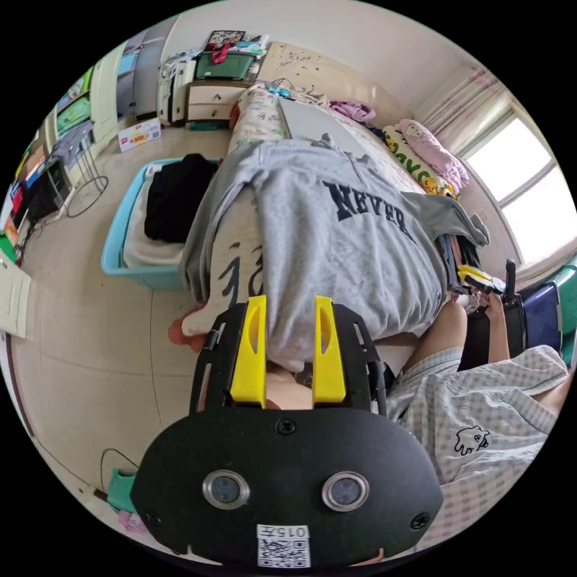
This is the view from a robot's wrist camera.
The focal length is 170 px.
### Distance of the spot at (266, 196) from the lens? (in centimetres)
Approximately 24.3 cm

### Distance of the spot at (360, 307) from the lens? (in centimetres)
Approximately 24.4 cm

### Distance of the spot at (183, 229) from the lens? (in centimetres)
Approximately 41.9 cm

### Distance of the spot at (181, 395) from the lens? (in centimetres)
Approximately 48.0 cm

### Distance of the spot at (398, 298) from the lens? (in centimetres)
Approximately 29.3 cm

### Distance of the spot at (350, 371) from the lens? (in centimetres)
Approximately 6.9 cm

